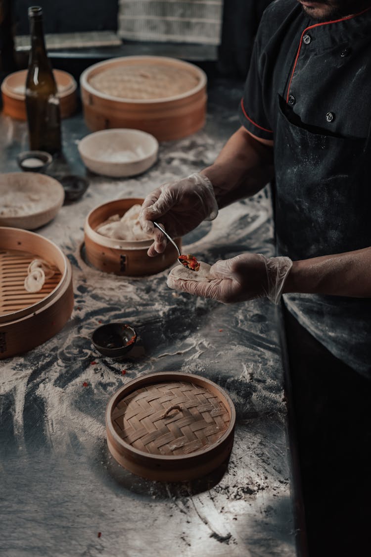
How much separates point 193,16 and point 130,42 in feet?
1.98

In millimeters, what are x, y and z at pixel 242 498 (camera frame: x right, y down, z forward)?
(167, 651, 1616)

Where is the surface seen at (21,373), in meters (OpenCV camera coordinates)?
(-0.61, 0.35, 2.04)

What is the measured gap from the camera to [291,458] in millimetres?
1739

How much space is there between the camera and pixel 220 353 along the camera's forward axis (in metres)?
2.16

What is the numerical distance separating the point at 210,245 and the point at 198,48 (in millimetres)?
2570

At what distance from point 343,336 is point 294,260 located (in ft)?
1.28

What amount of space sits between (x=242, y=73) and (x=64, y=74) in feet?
4.99

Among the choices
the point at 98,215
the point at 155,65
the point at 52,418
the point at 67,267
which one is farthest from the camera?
the point at 155,65

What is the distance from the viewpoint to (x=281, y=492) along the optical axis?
5.37ft

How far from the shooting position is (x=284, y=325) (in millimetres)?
2385

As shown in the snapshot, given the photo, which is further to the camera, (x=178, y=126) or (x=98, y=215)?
(x=178, y=126)

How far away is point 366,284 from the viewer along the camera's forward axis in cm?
188

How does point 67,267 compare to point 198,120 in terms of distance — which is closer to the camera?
point 67,267

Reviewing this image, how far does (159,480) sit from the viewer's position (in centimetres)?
164

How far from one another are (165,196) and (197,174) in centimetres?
23

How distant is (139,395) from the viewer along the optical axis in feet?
5.95

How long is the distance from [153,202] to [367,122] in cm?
90

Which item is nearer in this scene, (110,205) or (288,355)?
(288,355)

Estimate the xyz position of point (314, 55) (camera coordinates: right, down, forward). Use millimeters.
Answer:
(491, -847, 2076)

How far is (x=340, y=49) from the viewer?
198 centimetres

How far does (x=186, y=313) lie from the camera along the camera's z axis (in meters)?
2.37

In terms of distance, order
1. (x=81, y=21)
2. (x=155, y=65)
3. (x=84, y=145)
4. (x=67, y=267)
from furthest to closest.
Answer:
(x=81, y=21), (x=155, y=65), (x=84, y=145), (x=67, y=267)
